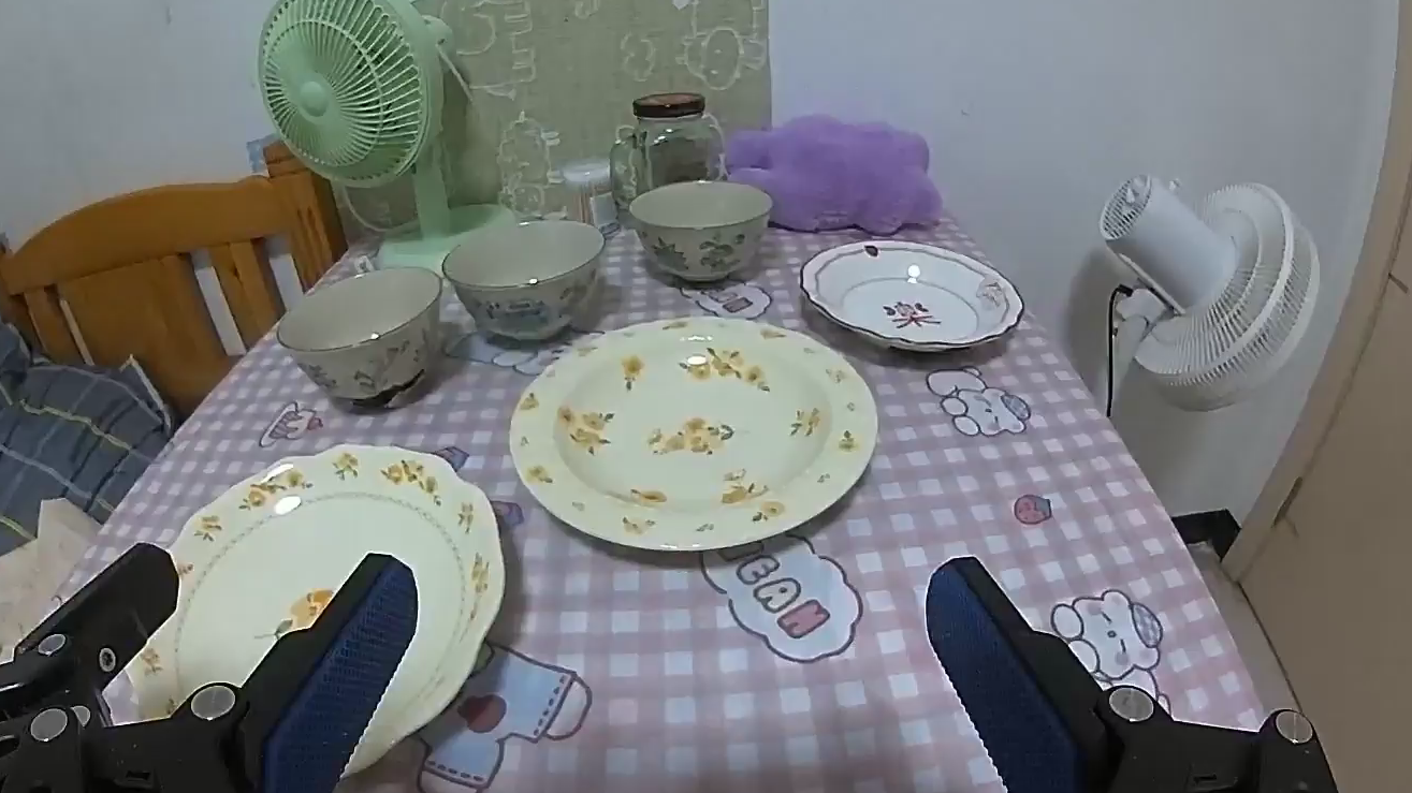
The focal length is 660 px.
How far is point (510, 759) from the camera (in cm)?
23.0
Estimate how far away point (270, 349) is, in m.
0.53
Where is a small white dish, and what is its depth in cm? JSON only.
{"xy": [904, 295], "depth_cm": 51.4}
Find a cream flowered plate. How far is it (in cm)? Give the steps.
Pixel: (696, 430)
Opposite edges: (514, 457), (875, 411)
Apparent span = √((875 − 514)² + (457 − 411)²) = 364 px
Actual span ≈ 19.6 cm
Distance = focal length × actual span / apparent span = 660 × 19.6 / 364 = 35.5 cm
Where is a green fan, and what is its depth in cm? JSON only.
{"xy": [350, 62], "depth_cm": 45.6}
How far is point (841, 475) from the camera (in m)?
0.31
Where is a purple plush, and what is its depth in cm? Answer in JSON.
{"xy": [833, 174], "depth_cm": 61.8}
